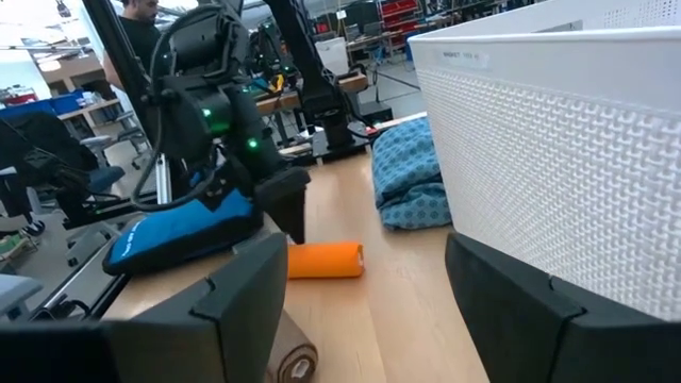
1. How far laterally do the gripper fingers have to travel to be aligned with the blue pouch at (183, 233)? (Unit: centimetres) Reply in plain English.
Measured left/right from the fingertips, the blue pouch at (183, 233) sits 22.4 centimetres to the left.
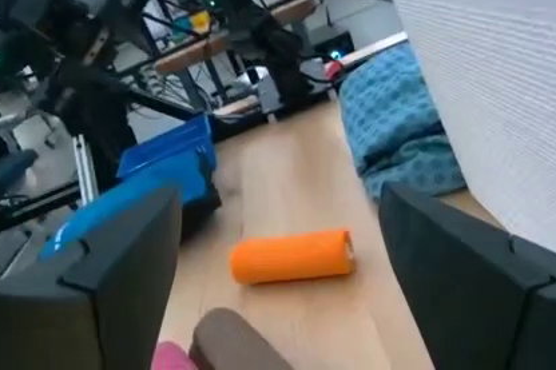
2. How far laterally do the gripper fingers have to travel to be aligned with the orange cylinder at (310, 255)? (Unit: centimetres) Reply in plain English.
Measured left/right from the fingertips, the orange cylinder at (310, 255) sits 4.2 centimetres to the right.
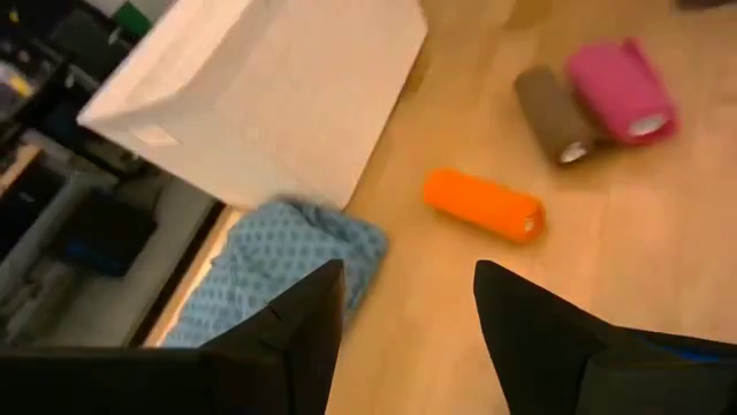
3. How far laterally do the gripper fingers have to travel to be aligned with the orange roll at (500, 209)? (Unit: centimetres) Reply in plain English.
Measured left/right from the fingertips, the orange roll at (500, 209) sits 8.9 centimetres to the right.
